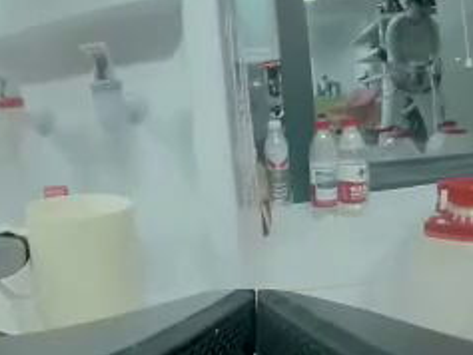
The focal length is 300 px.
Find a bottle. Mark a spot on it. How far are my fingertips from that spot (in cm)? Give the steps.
Where the fingertips would meet: pixel (235, 285), depth ≈ 10.7 cm
Bottle: pixel (354, 162), depth ≈ 66.9 cm
Ahead = object depth - fingertip depth = 66.9 - 10.7 = 56.2 cm
Right of the fingertips ≈ 23.7 cm
Down from the fingertips ≈ -1.1 cm
Total distance = √(ahead² + right² + down²) = √(56.2² + 23.7² + (-1.1)²) = 61.0 cm
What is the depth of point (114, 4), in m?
0.239
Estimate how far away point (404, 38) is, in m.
1.037
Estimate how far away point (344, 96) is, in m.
1.082
